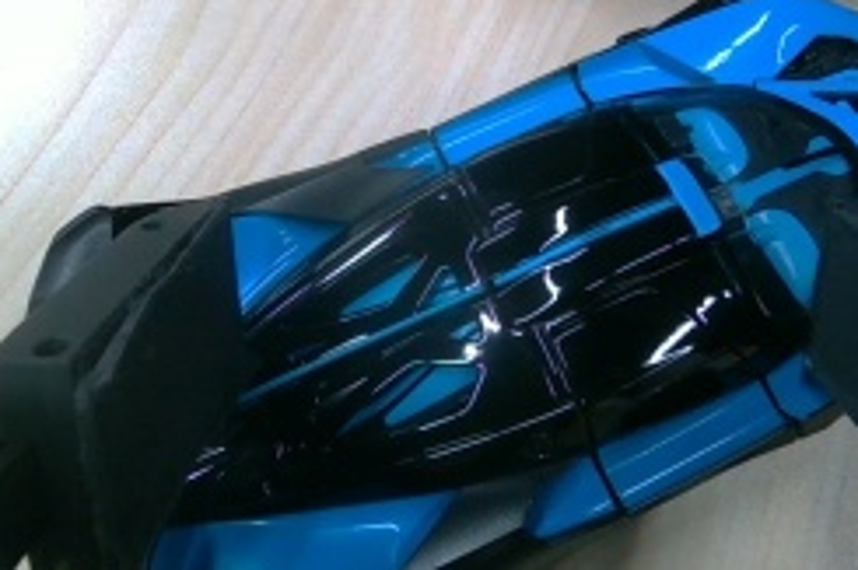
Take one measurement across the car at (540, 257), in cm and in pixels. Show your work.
True size ≈ 5.5 cm
Edge pixels: (479, 108), (643, 509)
Apparent size = √((643 - 479)² + (509 - 108)²) = 433 px
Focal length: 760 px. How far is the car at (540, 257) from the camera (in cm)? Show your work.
Distance = focal length × true size / apparent size = 760 × 5.5 / 433 = 9.7 cm
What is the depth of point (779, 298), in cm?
9.1
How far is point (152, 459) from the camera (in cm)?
6.8
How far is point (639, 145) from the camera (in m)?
0.099
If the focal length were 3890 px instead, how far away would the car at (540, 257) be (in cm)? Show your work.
Distance = focal length × true size / apparent size = 3890 × 5.5 / 433 = 49.4 cm
